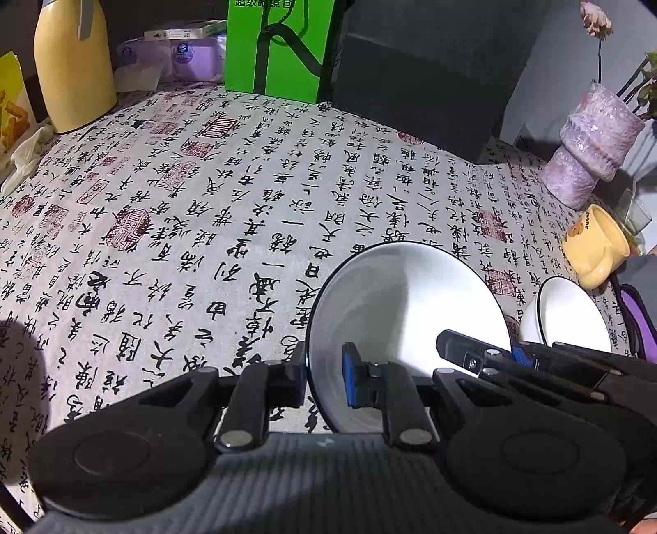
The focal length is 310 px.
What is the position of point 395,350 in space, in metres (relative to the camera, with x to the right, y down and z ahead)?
(0.043, 0.048, 0.187)

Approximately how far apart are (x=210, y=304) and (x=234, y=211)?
0.105m

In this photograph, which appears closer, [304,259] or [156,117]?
[304,259]

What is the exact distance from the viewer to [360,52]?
372 millimetres

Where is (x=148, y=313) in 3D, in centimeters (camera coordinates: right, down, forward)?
(-14.4, 3.2, 21.7)

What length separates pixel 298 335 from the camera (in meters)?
0.231

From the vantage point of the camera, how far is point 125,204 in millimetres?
274

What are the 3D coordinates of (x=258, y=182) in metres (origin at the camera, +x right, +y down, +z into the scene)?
(-0.076, -0.101, 0.322)

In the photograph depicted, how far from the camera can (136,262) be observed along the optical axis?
24.2cm

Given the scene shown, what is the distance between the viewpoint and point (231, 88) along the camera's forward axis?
455 mm

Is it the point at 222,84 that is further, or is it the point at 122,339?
the point at 222,84

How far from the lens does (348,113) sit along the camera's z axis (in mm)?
456

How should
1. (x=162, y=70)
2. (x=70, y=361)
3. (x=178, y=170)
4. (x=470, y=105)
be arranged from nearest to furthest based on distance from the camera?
(x=70, y=361), (x=178, y=170), (x=470, y=105), (x=162, y=70)

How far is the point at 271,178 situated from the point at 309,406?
24.1 cm

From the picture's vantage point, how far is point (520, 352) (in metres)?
0.145

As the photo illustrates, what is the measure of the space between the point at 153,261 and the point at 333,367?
0.639ft

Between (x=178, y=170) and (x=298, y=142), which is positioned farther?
(x=298, y=142)

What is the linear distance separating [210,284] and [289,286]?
0.218ft

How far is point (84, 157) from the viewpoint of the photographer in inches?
12.29

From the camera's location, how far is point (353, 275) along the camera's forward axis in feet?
0.514

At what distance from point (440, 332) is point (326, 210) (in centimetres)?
18.1

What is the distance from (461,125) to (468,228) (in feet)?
0.610

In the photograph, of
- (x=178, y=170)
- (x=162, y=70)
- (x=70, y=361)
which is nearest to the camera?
(x=70, y=361)
